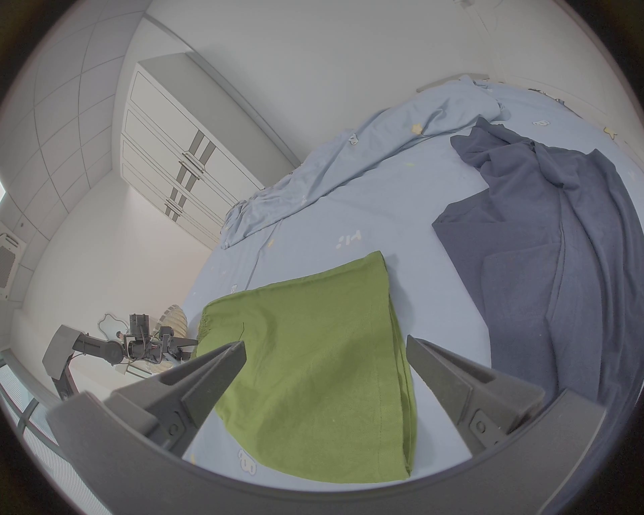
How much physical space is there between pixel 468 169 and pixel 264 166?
1.355 metres

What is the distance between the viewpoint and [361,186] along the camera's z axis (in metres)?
0.402

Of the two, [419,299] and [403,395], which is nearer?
[403,395]

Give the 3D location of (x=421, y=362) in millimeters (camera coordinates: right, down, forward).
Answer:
(49, 51, 69)

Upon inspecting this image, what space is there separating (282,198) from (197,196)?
1.363m

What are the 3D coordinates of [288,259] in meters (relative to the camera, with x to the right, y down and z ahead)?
(-0.079, 0.003, 0.411)

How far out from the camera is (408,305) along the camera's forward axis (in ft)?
0.598

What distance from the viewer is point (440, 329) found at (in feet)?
0.477

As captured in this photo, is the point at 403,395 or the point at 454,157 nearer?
the point at 403,395

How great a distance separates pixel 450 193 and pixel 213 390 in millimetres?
343

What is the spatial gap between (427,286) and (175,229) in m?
2.933

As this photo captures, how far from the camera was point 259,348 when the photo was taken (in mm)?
270

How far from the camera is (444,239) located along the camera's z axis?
19.2 cm

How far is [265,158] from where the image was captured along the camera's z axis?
4.169ft

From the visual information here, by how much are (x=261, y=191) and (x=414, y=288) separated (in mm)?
1099

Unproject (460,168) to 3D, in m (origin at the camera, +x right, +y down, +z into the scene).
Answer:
(0.250, -0.159, 0.238)

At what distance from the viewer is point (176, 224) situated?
6.233ft

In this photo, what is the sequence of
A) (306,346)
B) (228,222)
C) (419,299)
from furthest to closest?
(228,222)
(306,346)
(419,299)

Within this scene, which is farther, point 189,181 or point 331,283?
point 189,181

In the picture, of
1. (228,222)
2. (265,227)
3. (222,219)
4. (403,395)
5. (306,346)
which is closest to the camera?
(403,395)

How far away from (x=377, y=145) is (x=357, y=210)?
233mm

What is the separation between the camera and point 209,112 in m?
0.879

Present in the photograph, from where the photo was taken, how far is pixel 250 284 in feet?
1.491
